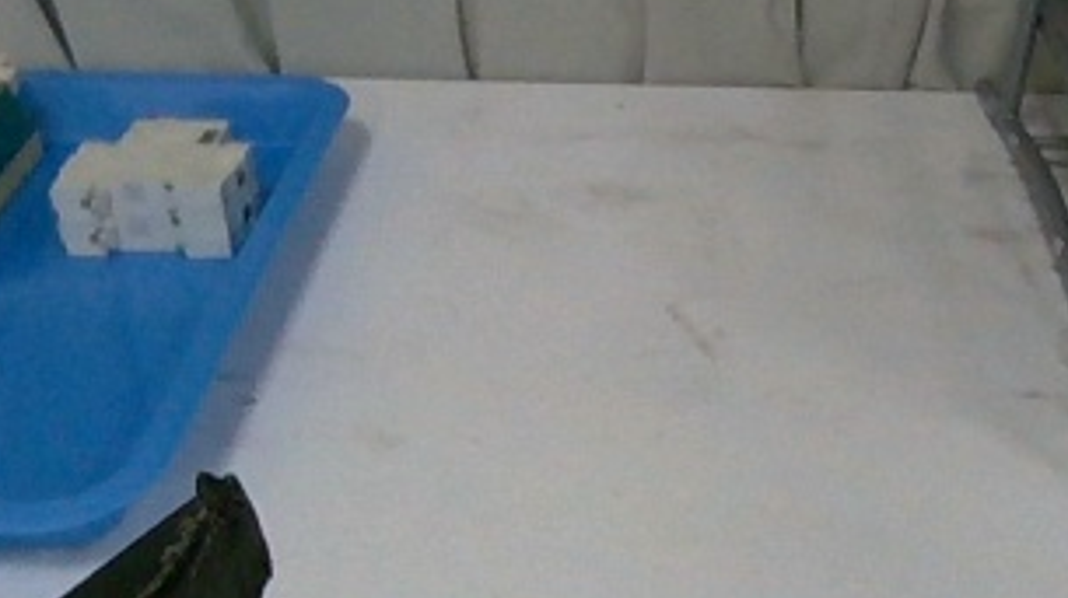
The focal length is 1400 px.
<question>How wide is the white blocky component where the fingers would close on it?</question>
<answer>Around 8.4 cm.</answer>
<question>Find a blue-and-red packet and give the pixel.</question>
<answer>I'd need a view that shows the blue-and-red packet, and this one doesn't.</answer>
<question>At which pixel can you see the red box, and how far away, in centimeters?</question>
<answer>I can't spot any red box.</answer>
